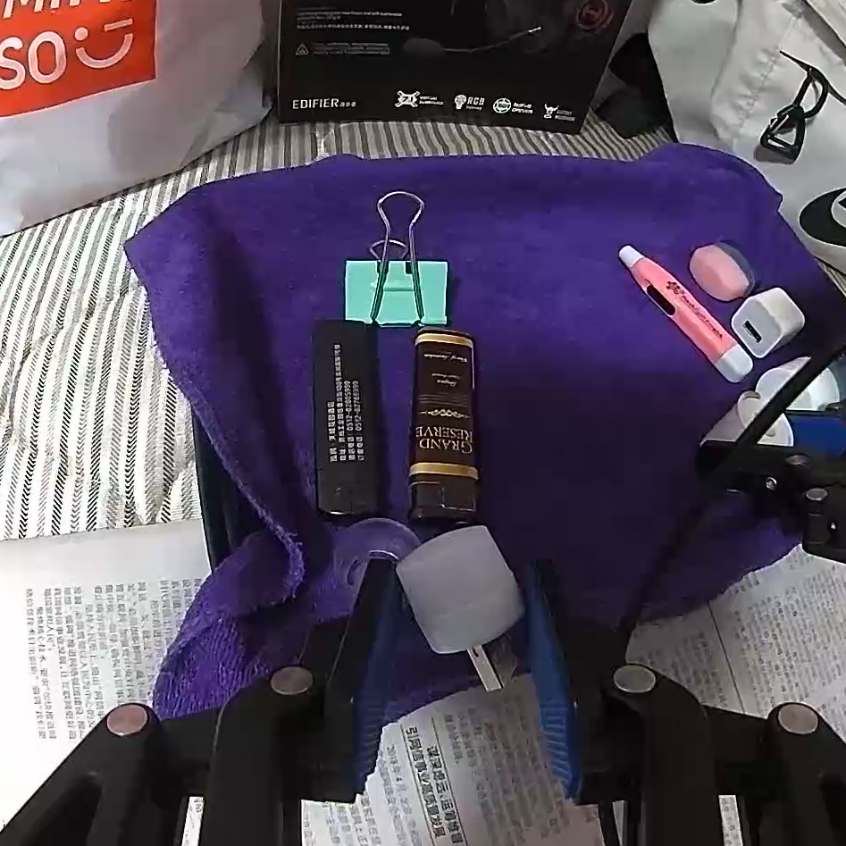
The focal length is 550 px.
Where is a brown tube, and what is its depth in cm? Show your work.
Pixel: (444, 433)
Edges: (411, 426), (476, 426)
Size in the image = 476 − 411 = 65 px
True size ≈ 2.3 cm
Distance from the camera = focal length × true size / size in the image = 550 × 2.3 / 65 = 19.5 cm
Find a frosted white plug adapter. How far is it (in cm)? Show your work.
Pixel: (462, 590)
Edges: (424, 634), (518, 587)
Size in the image = √((518 − 424)² + (634 − 587)²) = 105 px
True size ≈ 2.3 cm
Distance from the camera = focal length × true size / size in the image = 550 × 2.3 / 105 = 12.0 cm
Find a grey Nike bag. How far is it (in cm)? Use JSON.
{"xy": [844, 112], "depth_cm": 24.3}
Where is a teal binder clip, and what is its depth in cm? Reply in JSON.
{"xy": [397, 286], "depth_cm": 21.4}
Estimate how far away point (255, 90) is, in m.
0.262
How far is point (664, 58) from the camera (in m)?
0.315
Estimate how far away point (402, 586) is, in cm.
11.8
